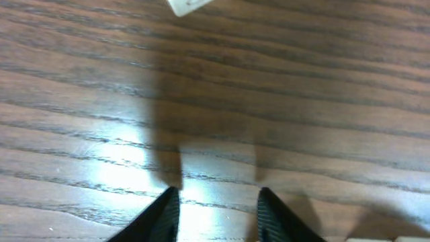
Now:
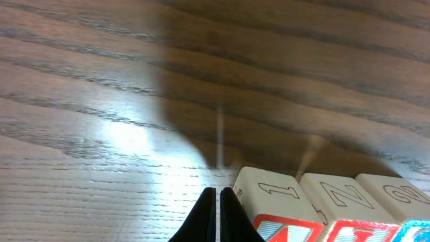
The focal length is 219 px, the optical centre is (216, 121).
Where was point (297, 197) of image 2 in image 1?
out of view
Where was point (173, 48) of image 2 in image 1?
[237, 143]
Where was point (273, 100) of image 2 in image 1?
[319, 179]
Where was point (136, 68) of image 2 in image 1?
[205, 160]
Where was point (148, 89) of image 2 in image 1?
[214, 176]
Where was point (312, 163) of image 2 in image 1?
[355, 229]
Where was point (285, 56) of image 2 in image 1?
[331, 144]
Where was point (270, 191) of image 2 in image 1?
out of view
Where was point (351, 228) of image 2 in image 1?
out of view
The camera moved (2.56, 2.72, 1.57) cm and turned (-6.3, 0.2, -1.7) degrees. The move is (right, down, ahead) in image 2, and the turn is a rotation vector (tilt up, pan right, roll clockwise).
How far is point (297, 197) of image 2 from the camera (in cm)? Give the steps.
In image 1: out of view, so can't triangulate
Estimated depth ≈ 9.6 cm
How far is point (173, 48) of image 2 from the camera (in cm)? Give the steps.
In image 1: (237, 143)
Lens distortion: small
With the camera's turn undone = (237, 143) rotated by (6.3, -0.2, 1.7) degrees = (236, 119)
Parallax in y = 119 - 48 = 71 px
Pixels from centre = 119 - 121 = -2 px
Depth = (focal length × move down - pixels from centre × move ahead) / parallax = (219 × 2.72 - (-2) × 1.57) / 71 = (595.68 - (-3.14)) / 71 = 598.82 / 71 = 8.4 cm
